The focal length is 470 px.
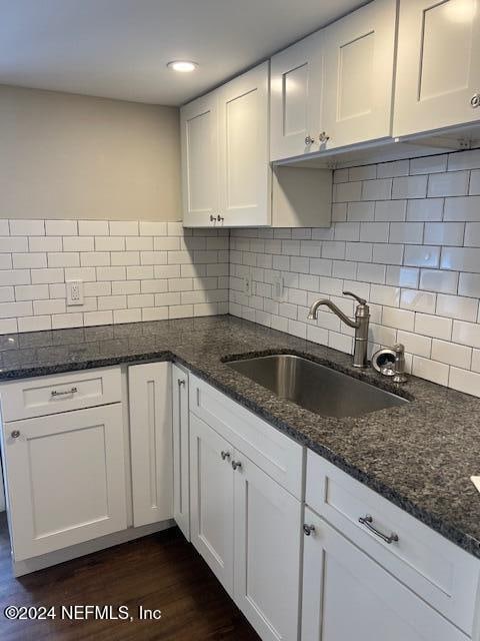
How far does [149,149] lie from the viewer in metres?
2.51

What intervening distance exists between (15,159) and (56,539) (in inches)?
67.9

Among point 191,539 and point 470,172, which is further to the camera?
point 191,539

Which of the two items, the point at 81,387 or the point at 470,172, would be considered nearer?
the point at 470,172

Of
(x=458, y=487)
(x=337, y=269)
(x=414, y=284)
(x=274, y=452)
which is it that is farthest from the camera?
(x=337, y=269)

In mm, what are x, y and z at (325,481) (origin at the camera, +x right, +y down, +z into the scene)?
(212, 398, 1154)

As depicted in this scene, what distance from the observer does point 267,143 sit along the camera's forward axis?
184 centimetres

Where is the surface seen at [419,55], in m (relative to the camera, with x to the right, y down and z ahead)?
(0.46, -0.68, 1.19)

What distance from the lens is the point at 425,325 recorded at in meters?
1.60

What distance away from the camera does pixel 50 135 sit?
2.26m

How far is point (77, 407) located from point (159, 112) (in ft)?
5.25

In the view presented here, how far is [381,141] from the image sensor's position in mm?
1340

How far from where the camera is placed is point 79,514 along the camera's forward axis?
1.99 meters

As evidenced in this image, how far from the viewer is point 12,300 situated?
2266mm

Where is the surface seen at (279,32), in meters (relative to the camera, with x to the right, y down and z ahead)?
(0.13, -0.98, 1.58)

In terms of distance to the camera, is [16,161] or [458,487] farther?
[16,161]

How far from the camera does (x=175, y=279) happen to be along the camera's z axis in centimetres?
267

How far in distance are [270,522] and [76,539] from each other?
1.03 meters

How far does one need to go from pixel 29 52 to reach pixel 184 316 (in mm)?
1467

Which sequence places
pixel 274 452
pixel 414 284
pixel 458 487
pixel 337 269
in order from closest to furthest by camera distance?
1. pixel 458 487
2. pixel 274 452
3. pixel 414 284
4. pixel 337 269

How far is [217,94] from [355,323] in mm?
1236

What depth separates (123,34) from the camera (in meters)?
1.61

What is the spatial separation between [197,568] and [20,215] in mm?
1816
